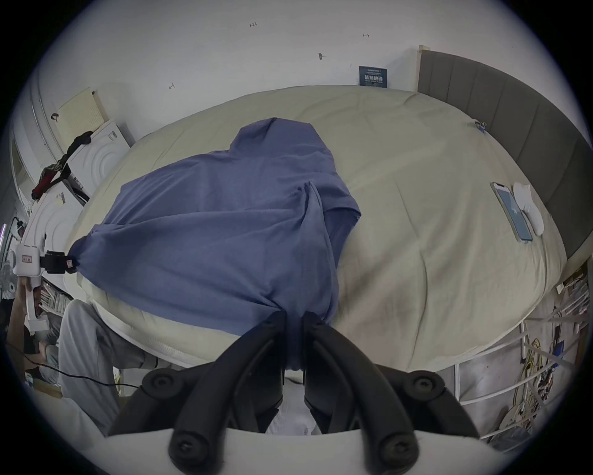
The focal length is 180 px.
**Question:** How far is the point at <198, 230> from me, looking through this camera?
**Answer:** Maybe 20.6 centimeters.

**Question:** Depth estimate for the point at <198, 115>, please.
**Answer:** 71.3 centimeters, roughly.

**Question:** Could you estimate how far the point at <436, 305> is from the camera?
**Answer:** It's roughly 13.0 centimeters from the lens.

